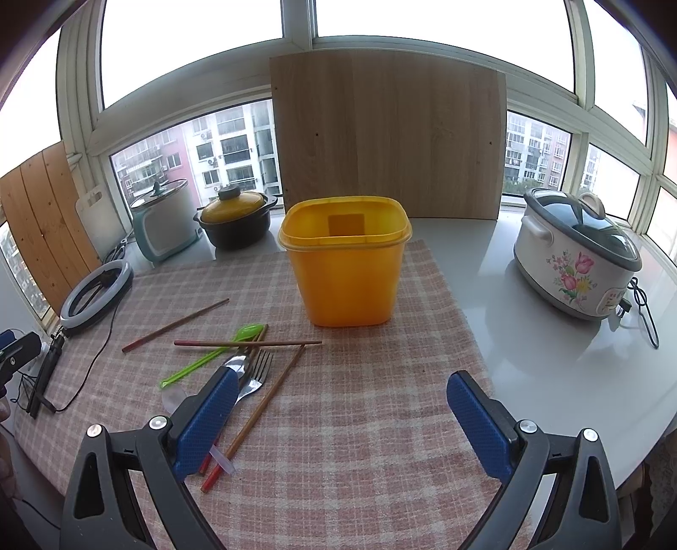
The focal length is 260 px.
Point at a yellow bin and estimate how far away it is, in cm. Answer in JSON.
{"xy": [344, 245], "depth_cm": 24.8}
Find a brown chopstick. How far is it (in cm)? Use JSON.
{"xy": [147, 339], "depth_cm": 33.9}
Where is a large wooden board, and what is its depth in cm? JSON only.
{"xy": [412, 128], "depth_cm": 47.2}
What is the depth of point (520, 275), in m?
0.41
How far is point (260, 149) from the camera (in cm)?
60.5
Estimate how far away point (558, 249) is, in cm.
28.9
